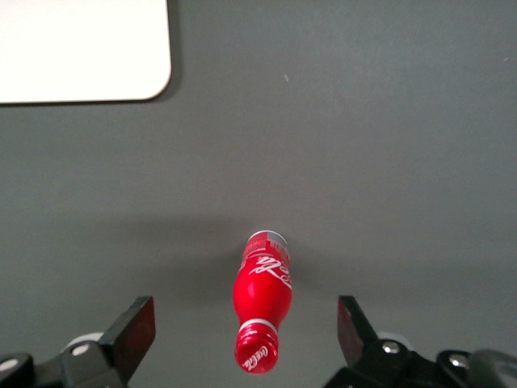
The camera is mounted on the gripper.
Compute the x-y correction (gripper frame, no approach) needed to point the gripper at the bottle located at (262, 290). Right: 0.4 inches, then down: 1.3 inches.
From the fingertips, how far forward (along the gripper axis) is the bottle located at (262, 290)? Approx. 3.4 inches.
